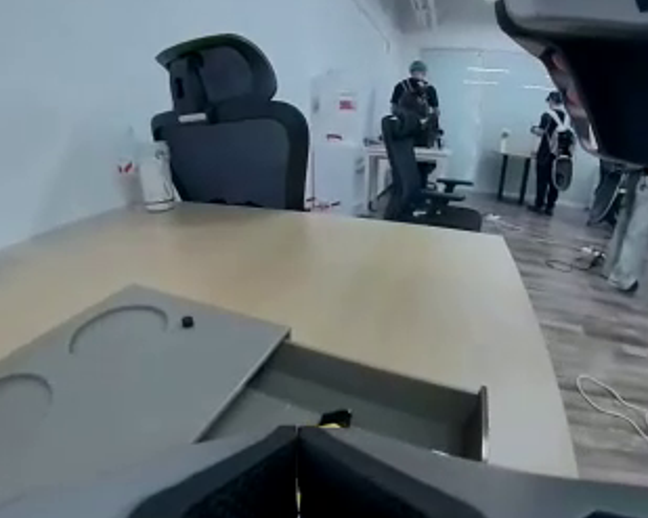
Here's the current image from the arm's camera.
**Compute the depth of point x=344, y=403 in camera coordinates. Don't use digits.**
Twenty-two centimetres

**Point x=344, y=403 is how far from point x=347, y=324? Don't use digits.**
Eleven centimetres

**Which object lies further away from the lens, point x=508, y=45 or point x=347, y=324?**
Point x=508, y=45

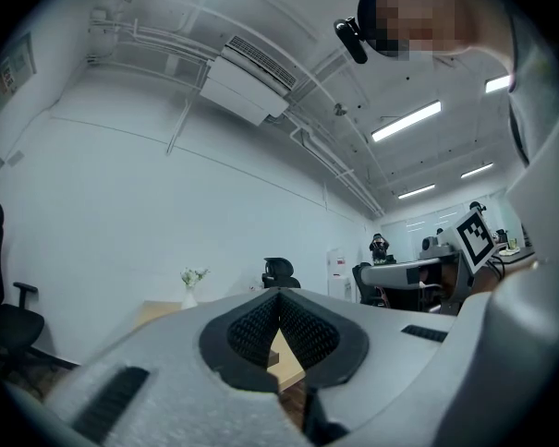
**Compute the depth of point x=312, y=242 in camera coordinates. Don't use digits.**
Two hundred fourteen centimetres

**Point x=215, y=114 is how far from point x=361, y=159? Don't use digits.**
Three hundred seventy-one centimetres

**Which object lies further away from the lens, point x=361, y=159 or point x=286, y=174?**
Point x=361, y=159

